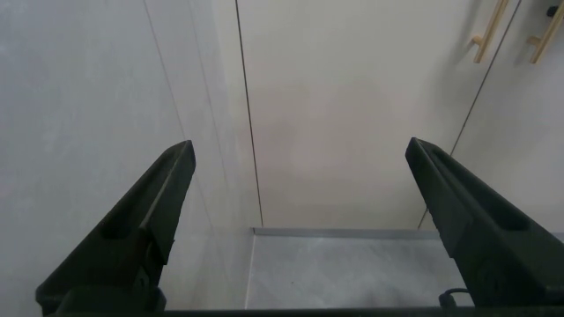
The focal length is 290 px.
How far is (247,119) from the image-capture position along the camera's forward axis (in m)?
0.54

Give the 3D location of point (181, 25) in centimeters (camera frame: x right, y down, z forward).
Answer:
(-10.6, -14.7, 30.6)

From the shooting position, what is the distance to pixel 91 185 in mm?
172

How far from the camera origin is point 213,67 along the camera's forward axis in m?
0.43

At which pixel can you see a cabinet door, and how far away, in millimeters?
(352, 114), 538 millimeters

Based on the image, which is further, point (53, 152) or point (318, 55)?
point (318, 55)

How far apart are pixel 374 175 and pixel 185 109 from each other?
0.44 meters

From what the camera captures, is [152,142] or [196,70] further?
[196,70]

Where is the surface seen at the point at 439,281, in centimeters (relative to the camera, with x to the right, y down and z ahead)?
(40.8, 30.8, 72.7)

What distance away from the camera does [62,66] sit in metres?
0.15

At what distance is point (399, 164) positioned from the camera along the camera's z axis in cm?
60.0

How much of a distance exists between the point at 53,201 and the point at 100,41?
10.2 cm

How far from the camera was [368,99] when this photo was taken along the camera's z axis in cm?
51.7

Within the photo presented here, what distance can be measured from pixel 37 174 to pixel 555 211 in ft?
3.26

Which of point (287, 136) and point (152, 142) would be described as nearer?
point (152, 142)

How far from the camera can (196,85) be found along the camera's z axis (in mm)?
350

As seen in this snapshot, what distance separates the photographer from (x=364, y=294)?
2.291 ft

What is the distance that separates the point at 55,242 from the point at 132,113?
10.3 cm
